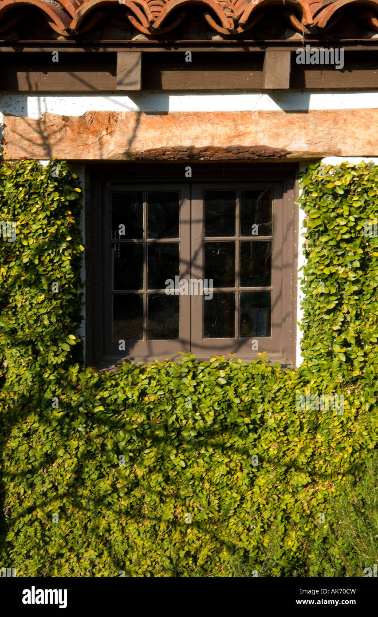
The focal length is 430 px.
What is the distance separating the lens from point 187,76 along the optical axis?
2.97m

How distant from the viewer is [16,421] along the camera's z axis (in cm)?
300

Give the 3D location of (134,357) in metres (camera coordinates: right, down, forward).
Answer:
(-0.42, 0.37, 3.29)

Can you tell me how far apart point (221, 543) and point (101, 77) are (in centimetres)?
333

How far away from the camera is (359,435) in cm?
303

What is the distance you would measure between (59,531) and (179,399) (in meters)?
1.23

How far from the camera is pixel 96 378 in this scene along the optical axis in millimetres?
3016

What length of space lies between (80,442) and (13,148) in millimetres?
2088

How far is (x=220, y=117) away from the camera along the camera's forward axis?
297cm

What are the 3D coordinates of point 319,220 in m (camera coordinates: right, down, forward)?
(0.90, -0.60, 2.97)

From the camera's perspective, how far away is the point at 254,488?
3.03 meters

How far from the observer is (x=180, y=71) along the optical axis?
2.96m

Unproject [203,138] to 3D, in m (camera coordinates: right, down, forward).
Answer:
(0.10, -1.17, 2.97)

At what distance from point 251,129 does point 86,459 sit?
255 cm

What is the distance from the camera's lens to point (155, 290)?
10.9 feet

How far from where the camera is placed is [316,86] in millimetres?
2988

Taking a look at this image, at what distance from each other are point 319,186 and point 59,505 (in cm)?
285

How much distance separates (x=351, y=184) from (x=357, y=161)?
0.20m
